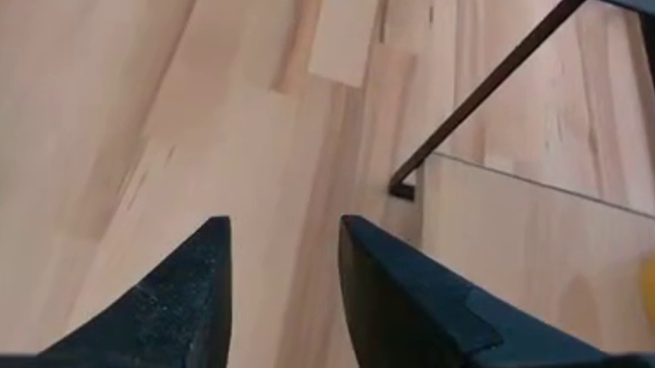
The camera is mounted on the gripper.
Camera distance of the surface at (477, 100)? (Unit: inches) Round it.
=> Approximately 12 inches.
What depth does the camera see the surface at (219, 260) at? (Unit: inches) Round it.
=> Approximately 3 inches.
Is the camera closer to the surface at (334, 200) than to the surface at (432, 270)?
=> No.
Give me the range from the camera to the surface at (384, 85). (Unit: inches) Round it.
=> Approximately 16 inches.
